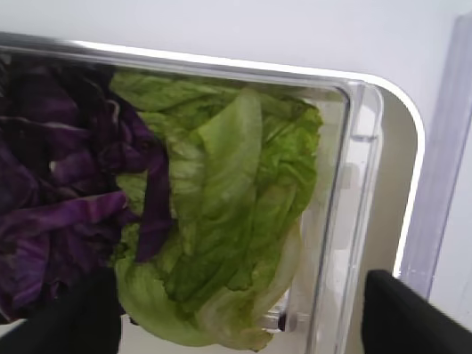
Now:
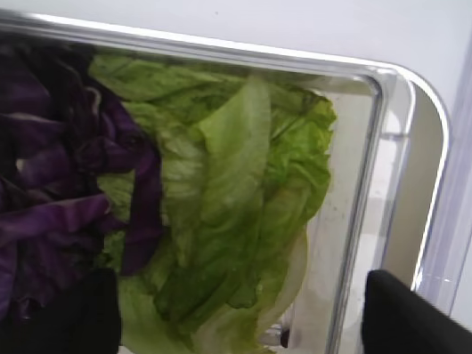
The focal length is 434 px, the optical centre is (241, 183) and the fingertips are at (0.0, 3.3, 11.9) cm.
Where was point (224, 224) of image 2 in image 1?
[222, 217]
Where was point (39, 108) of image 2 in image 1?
[69, 118]
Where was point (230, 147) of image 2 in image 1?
[225, 149]
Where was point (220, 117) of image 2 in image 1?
[216, 124]
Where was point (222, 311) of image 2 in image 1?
[221, 293]
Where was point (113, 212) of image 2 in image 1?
[129, 206]
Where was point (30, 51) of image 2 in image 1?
[61, 70]
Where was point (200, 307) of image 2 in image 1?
[202, 288]
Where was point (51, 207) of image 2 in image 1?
[77, 202]
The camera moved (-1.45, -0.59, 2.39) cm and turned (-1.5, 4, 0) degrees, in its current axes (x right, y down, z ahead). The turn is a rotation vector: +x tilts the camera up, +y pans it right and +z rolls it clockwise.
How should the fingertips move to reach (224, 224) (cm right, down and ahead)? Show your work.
In image 1: (222, 217)
Lens distortion: small
Without the rotation = (222, 217) rotated by (1.5, -4, 0) degrees = (192, 206)
Shift in x = 192 - 224 = -32 px
Pixels from centre = 192 - 241 = -49 px
Depth = (focal length * move right - pixels from centre * move ahead) / shift = (434 * (-1.45) - (-49) * 2.39) / (-32) = (-629.3 - (-117.11)) / (-32) = -512.19 / (-32) = 16.0 cm
Right of the camera = (x - centre x) * depth / focal length = (224 - 241) * 16.0 / 434 = -0.6 cm
Down from the camera = (y - centre y) * depth / focal length = (224 - 183) * 16.0 / 434 = 1.5 cm
Offset = (right, down, depth) - fingertips = (-0.6, 1.5, 16.0) - (0.0, 3.3, 11.9) = (-0.6, -1.8, 4.1) cm
Between the fingers? no
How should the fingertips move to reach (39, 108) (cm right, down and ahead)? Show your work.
In image 1: (69, 118)
Lens distortion: small
Without the rotation = (69, 118) rotated by (1.5, -4, 0) degrees = (32, 104)
Shift in x = 32 - 39 = -7 px, too small to triangulate
Depth by eye: about 15.3 cm
Right of the camera = (x - centre x) * depth / focal length = (39 - 241) * 15.3 / 434 = -7.1 cm
Down from the camera = (y - centre y) * depth / focal length = (108 - 183) * 15.3 / 434 = -2.6 cm
Offset = (right, down, depth) - fingertips = (-7.1, -2.6, 15.3) - (0.0, 3.3, 11.9) = (-7.1, -5.9, 3.4) cm
Between the fingers? no
